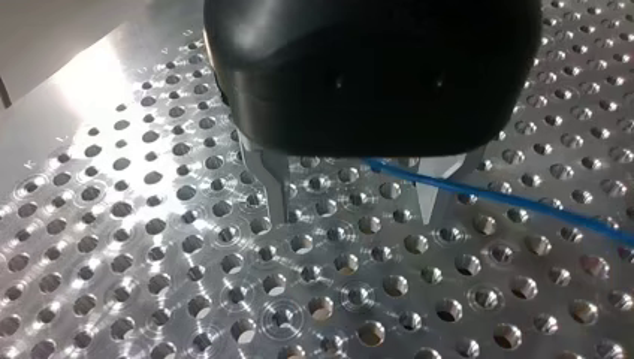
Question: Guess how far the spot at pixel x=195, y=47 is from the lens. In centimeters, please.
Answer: 27.4 centimeters

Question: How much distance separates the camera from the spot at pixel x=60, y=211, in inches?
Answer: 8.0 inches

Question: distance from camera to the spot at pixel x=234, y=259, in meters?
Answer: 0.181 meters

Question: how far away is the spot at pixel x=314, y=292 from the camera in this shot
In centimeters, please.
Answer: 16.9 centimeters

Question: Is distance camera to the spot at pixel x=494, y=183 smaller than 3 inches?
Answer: no

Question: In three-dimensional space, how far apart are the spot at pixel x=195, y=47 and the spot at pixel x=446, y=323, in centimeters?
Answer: 21.3 centimeters

